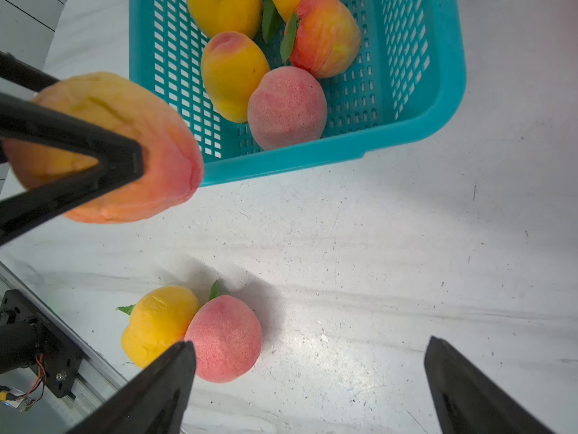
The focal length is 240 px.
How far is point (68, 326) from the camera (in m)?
0.365
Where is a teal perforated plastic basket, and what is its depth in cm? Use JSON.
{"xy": [392, 100], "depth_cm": 24.8}
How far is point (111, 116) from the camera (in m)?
0.102
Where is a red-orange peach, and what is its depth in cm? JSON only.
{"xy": [327, 38], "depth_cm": 21.4}
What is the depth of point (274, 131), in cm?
21.8
